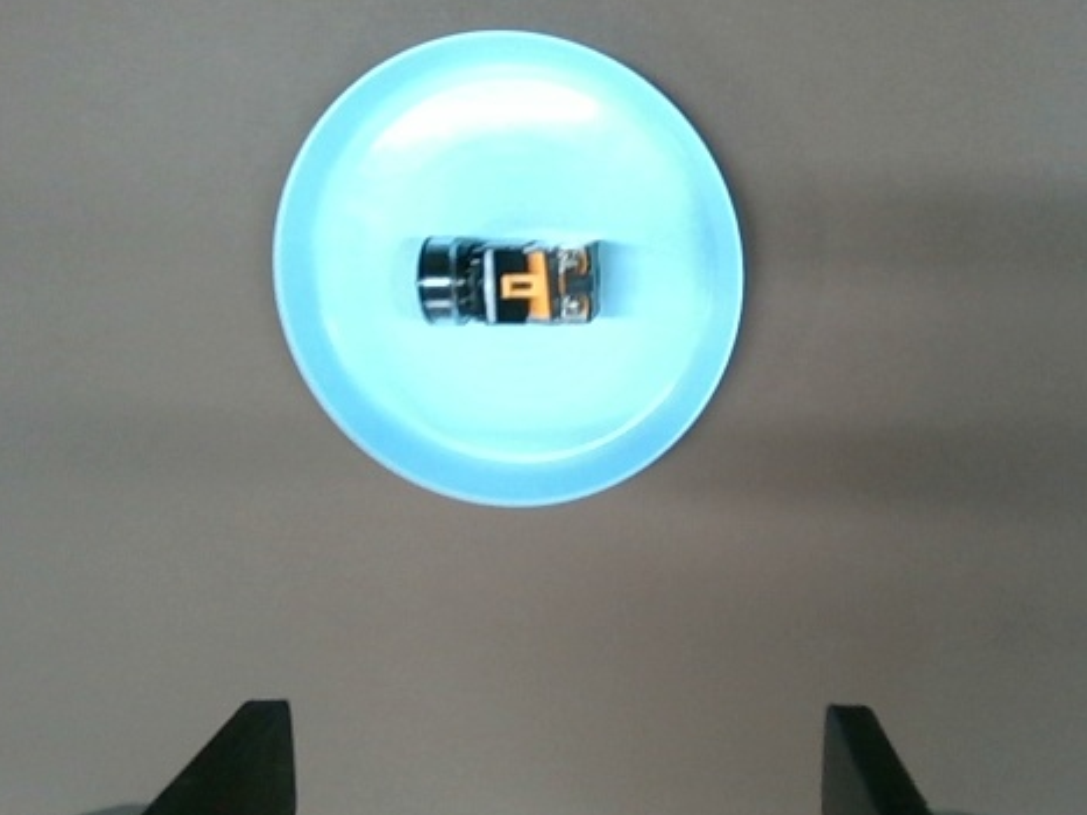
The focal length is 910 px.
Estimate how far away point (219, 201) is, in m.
0.371
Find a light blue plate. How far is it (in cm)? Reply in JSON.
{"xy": [496, 133], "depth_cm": 34.8}
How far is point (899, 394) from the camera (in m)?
0.372
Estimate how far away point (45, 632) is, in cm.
43.7
